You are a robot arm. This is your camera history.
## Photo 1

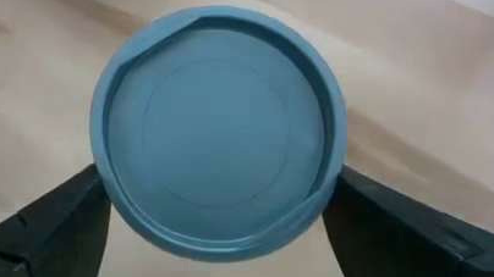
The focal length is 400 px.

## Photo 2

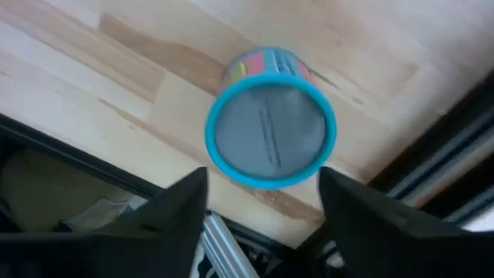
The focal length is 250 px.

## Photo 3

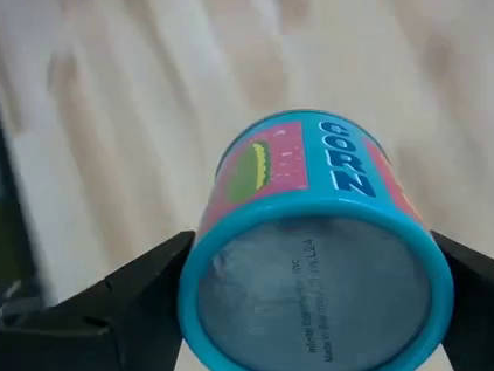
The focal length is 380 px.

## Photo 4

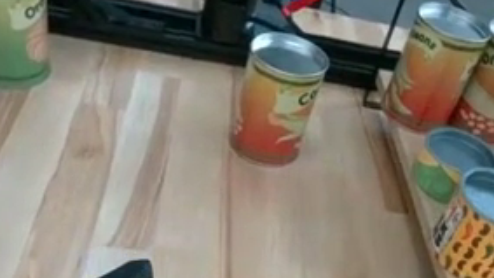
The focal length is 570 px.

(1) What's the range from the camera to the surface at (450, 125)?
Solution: ~21.2 in
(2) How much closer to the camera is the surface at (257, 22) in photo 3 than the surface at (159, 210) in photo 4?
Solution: 5.0 in
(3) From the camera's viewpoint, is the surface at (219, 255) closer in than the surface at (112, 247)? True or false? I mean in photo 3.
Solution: true
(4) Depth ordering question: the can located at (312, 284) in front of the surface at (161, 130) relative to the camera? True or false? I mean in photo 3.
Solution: true
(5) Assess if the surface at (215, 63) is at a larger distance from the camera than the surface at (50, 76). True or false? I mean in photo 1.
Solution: false
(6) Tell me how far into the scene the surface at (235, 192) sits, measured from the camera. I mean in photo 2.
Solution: ~9.6 in
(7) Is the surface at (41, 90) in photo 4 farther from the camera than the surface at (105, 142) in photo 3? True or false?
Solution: true
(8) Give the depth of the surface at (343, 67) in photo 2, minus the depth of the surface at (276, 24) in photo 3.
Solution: -5.8 in
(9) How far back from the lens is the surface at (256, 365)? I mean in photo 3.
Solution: ~3.9 in
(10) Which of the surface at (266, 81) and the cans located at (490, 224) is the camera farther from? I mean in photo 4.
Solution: the surface at (266, 81)
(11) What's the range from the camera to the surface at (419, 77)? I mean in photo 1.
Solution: ~8.2 in
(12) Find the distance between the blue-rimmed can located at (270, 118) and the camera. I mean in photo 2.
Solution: ~5.1 in
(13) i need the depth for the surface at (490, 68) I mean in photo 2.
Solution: ~6.5 in
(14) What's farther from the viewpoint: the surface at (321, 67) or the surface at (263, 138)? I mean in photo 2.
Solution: the surface at (321, 67)
